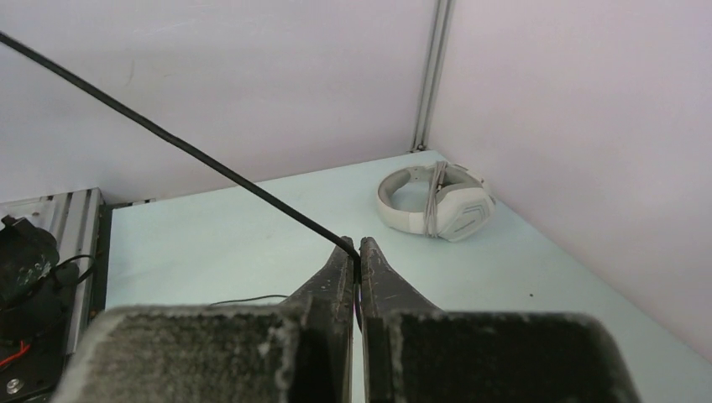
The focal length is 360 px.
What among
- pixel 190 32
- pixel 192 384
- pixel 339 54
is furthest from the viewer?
pixel 339 54

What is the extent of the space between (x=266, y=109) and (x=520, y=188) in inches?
20.99

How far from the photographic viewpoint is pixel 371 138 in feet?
2.95

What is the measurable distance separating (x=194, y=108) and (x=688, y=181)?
78.4 centimetres

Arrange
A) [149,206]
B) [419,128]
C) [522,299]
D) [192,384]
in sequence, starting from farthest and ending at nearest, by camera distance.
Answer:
1. [419,128]
2. [149,206]
3. [522,299]
4. [192,384]

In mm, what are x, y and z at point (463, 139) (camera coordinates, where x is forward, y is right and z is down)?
(819, 238, -141)

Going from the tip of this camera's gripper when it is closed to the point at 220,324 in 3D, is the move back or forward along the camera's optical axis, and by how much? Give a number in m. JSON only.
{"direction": "back", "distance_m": 0.115}

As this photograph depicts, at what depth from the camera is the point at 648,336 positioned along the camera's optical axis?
501 millimetres

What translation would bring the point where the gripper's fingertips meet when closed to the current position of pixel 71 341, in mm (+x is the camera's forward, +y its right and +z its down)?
(282, -346, 150)

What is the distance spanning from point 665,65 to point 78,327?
2.663 feet

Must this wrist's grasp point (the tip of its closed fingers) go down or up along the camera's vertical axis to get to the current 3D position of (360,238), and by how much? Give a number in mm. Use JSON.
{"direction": "down", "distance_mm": 44}

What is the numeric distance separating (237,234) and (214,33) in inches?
13.91

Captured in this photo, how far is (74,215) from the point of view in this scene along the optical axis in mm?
617

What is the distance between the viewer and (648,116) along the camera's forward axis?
484mm

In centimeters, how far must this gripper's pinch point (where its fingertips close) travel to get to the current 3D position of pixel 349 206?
54.6

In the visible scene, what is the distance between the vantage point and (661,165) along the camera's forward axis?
48.3cm

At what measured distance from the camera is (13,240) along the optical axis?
0.37 m

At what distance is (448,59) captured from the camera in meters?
0.81

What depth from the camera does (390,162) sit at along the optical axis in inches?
33.27

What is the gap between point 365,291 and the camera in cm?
8.9

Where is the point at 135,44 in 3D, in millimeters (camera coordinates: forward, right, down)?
(587, -367, -258)

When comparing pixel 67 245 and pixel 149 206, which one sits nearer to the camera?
pixel 67 245

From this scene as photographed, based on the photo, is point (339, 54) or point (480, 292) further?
point (339, 54)

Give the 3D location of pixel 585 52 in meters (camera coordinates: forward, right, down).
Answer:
(0.542, 0.344, -0.227)

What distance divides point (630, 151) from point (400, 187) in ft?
1.22

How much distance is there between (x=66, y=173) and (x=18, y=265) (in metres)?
0.35

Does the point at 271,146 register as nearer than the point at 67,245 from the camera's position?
No
